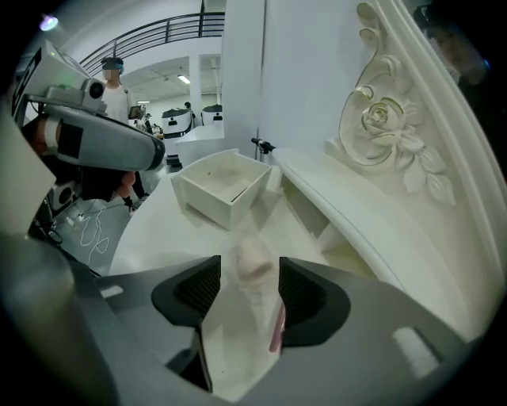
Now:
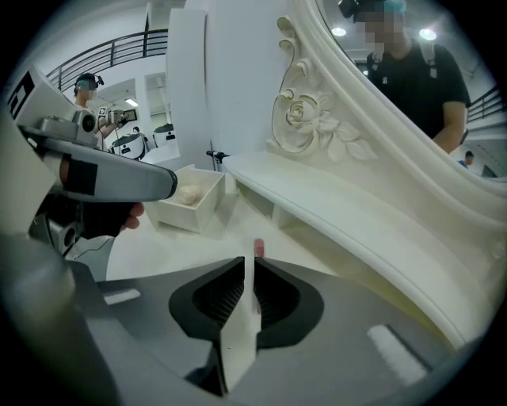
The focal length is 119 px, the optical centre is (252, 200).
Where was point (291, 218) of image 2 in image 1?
[339, 241]
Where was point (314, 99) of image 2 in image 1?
[400, 106]
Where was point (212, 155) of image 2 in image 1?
[257, 144]
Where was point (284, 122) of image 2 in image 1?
[357, 124]
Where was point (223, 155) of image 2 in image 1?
[270, 146]
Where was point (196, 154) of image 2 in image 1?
[240, 139]
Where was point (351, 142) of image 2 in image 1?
[433, 174]
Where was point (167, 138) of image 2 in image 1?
[214, 118]
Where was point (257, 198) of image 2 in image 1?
[302, 205]
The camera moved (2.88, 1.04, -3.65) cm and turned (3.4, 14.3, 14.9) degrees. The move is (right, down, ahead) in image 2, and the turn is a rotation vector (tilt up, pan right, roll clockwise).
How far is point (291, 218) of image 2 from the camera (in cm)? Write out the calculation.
In image 1: (339, 241)
Lens distortion: too large to triangulate
Depth by eye ≈ 20.0 cm
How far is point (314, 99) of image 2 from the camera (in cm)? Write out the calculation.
In image 1: (400, 106)
Lens distortion: too large to triangulate
Depth by eye ≈ 14.7 cm
